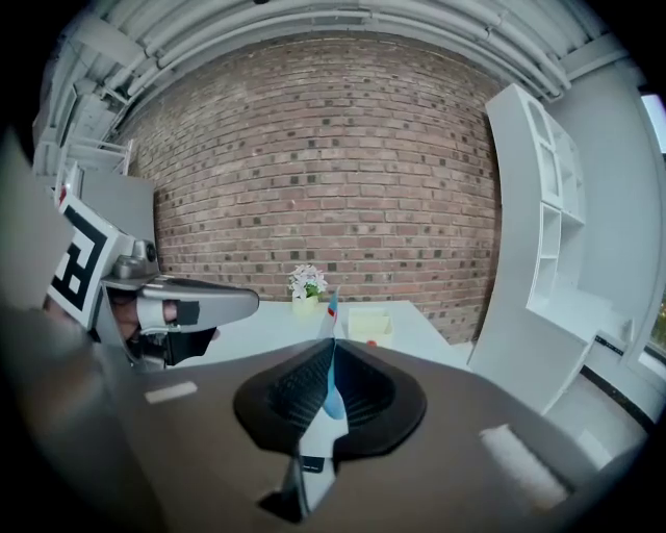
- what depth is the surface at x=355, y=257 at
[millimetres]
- 722mm
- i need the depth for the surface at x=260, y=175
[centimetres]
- 65cm
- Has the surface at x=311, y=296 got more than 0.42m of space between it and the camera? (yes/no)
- yes
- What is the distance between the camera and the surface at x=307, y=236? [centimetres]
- 71cm
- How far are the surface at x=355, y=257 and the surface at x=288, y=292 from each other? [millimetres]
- 370mm
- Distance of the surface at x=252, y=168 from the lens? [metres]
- 0.64m
